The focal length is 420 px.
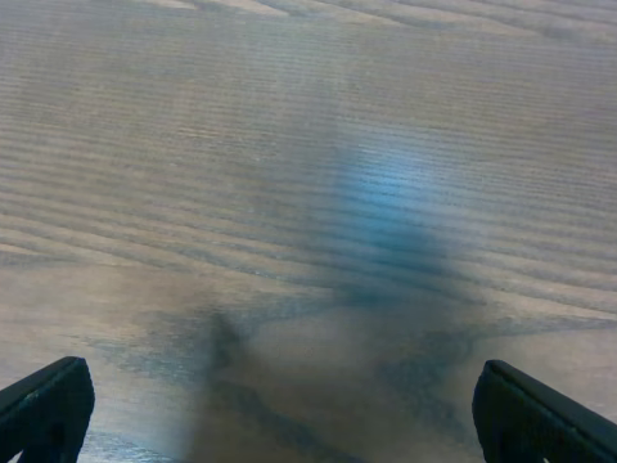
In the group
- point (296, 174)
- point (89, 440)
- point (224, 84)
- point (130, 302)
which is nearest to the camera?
point (89, 440)

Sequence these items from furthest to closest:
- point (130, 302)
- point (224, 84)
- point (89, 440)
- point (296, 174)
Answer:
point (224, 84) → point (296, 174) → point (130, 302) → point (89, 440)

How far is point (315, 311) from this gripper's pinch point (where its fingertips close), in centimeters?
8.5

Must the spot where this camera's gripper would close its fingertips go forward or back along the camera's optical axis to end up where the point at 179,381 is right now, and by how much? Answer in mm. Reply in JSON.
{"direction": "forward", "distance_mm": 68}

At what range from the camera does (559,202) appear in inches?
8.35

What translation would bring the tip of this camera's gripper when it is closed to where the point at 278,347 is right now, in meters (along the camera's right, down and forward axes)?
(-0.005, 0.014, 0.077)

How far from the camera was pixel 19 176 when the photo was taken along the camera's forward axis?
19.9 centimetres

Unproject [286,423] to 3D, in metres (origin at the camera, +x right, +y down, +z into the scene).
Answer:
(-0.009, 0.074, 0.159)

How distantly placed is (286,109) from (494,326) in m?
0.147

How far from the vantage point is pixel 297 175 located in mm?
209

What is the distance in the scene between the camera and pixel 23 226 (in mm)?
188

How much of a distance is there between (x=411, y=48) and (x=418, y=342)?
0.176m

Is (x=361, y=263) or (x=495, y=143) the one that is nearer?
(x=361, y=263)

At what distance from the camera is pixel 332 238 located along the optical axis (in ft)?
0.639

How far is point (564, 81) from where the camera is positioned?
250 mm

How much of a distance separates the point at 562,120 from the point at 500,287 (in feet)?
0.363

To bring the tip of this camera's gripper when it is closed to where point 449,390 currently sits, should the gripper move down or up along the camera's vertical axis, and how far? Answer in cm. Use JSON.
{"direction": "down", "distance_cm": 2.9}

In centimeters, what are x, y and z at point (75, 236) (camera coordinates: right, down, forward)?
(-10.9, 0.2, 18.7)

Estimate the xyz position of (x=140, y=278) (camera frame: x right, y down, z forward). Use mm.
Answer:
(-75, 21, 181)

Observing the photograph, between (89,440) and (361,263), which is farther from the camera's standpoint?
(361,263)

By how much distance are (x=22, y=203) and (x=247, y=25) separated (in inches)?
6.54

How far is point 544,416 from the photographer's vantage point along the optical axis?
2.91 inches

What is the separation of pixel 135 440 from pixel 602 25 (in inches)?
13.67

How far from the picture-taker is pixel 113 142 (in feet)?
0.695

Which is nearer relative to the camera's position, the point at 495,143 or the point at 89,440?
the point at 89,440

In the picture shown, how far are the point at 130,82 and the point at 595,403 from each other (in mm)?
269

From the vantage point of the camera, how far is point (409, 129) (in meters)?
0.227
